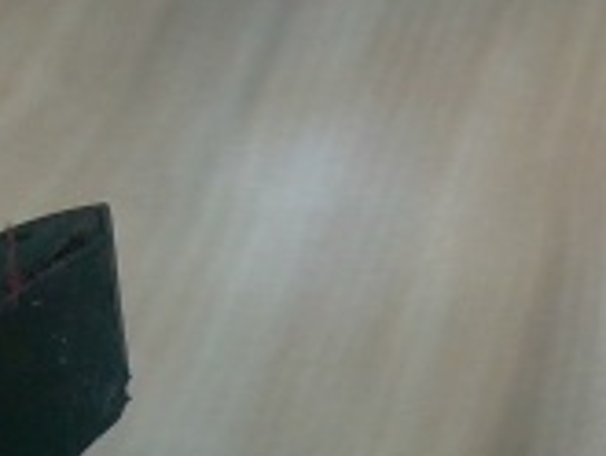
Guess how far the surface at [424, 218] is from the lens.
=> ~21.3cm.
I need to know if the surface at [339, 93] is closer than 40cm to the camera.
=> Yes.
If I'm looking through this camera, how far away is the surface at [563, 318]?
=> ~19.3cm.
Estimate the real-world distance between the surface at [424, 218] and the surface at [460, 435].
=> ~5.8cm.
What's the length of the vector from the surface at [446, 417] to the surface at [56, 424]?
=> ~12.5cm.
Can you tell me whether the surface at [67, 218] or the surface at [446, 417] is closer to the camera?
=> The surface at [67, 218].
